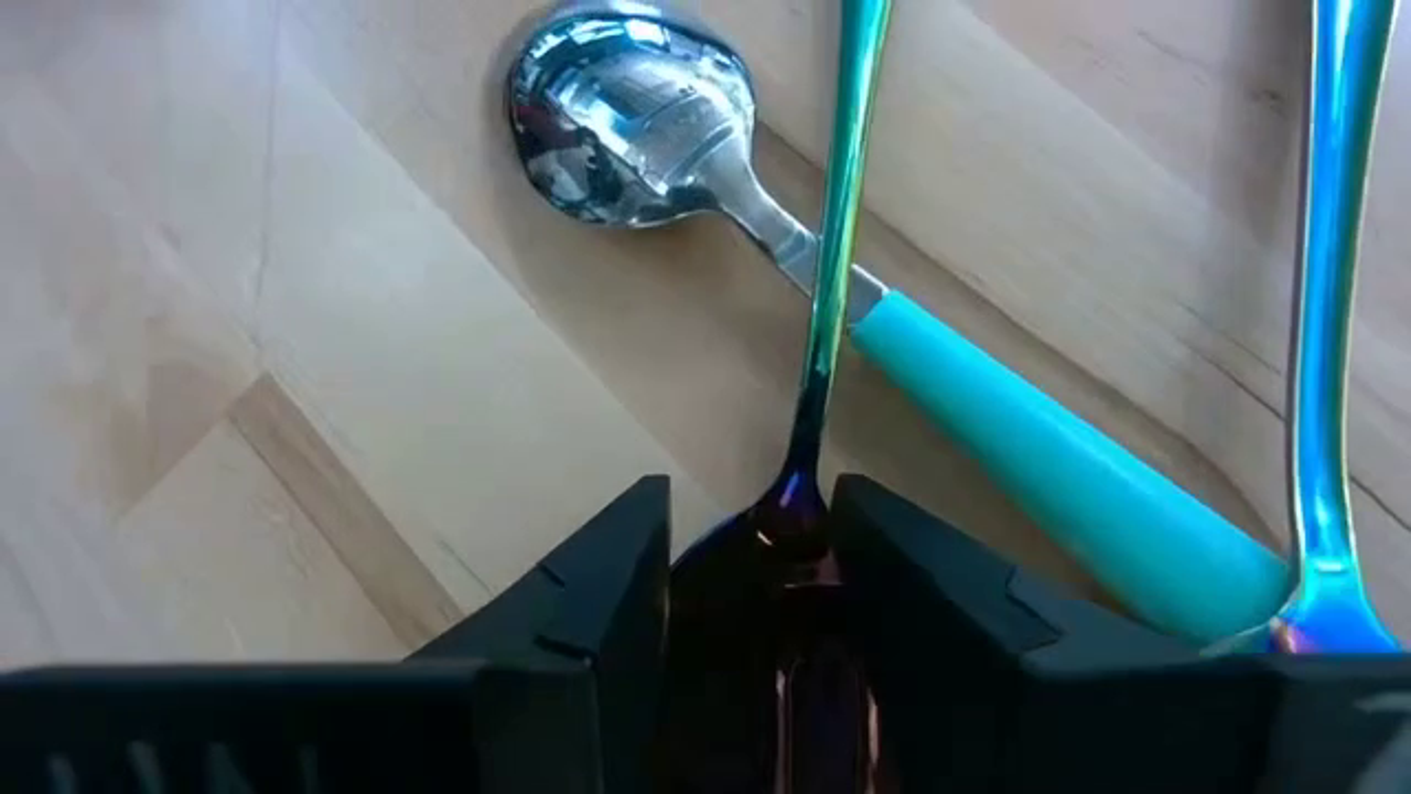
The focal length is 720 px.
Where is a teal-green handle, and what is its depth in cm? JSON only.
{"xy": [1169, 554], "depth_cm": 9.3}
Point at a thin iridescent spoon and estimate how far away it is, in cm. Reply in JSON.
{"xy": [1326, 620], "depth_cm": 8.8}
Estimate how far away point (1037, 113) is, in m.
0.115
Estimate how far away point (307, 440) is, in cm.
12.8
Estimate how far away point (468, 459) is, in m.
0.123
